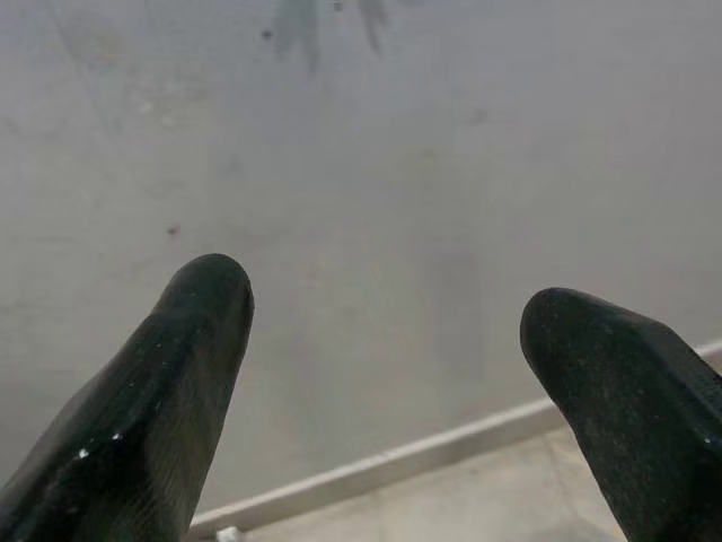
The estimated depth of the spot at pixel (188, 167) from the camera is 526 mm.
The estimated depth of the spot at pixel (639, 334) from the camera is 72 mm.
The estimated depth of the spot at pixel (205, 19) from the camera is 458 mm.
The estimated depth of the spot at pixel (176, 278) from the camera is 91 mm.
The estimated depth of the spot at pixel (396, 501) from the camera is 865 mm.
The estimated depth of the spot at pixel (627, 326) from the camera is 74 mm.
